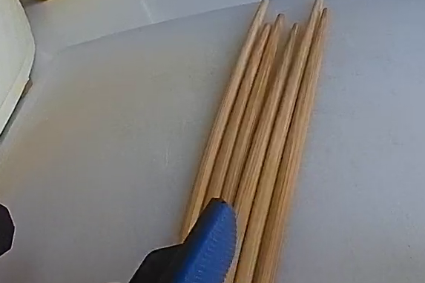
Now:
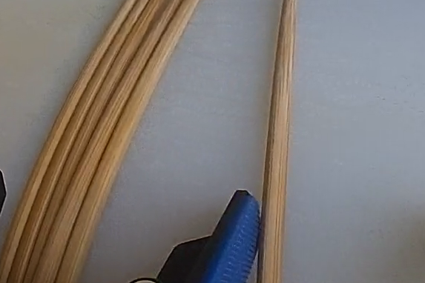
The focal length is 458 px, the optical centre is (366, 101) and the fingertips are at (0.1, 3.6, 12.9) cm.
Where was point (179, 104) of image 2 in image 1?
[312, 159]
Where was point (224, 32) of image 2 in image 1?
[337, 86]
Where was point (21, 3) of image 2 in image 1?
[121, 72]
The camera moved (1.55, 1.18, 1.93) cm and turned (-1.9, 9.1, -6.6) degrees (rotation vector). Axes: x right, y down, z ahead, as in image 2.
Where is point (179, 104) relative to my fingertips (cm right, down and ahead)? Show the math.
Match in image 1: (312, 159)
Lens distortion: too large to triangulate
Estimated depth ≈ 15.6 cm
Right of the camera ≈ -6.8 cm
Down from the camera ≈ 0.1 cm
Offset = (right, down, depth) − fingertips = (-6.8, 0.1, 15.6) − (0.1, 3.6, 12.9) = (-6.9, -3.5, 2.7) cm
Between the fingers? no
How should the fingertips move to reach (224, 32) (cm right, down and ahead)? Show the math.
Match in image 1: (337, 86)
Lens distortion: too large to triangulate
Estimated depth ≈ 18.0 cm
Right of the camera ≈ -5.8 cm
Down from the camera ≈ -2.8 cm
Offset = (right, down, depth) − fingertips = (-5.8, -2.8, 18.0) − (0.1, 3.6, 12.9) = (-5.9, -6.4, 5.1) cm
Between the fingers? no
